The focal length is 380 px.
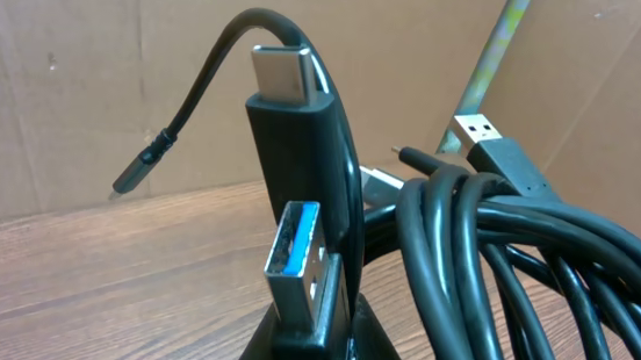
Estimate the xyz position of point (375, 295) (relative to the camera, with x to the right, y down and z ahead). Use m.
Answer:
(0.080, 0.168, 0.549)

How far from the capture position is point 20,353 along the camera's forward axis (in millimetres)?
400

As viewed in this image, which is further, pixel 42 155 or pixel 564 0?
pixel 564 0

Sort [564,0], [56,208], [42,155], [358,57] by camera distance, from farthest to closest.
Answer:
[564,0] > [358,57] > [56,208] > [42,155]

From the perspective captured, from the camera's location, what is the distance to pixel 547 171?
78.7cm

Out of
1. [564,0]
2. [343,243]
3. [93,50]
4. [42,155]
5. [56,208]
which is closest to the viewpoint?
[343,243]

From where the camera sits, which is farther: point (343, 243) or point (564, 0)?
point (564, 0)

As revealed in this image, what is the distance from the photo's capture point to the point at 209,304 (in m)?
0.487

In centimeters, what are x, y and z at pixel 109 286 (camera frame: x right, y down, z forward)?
(-26.6, 13.4, 48.2)

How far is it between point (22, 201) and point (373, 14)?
599 mm

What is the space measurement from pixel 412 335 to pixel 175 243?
360mm

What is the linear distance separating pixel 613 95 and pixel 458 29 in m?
0.306

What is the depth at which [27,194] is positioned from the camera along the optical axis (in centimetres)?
53.0

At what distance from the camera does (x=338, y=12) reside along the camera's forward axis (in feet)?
1.953

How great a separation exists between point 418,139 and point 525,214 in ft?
2.689

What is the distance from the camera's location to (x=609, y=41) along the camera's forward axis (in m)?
0.657

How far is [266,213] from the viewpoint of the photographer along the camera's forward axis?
649 mm

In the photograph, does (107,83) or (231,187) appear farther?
(231,187)

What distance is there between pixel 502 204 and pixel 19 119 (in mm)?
571

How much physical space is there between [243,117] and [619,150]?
2.209 ft

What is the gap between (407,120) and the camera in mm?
825

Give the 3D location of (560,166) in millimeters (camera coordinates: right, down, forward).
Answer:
(495, -27, 762)

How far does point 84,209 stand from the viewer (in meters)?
0.575
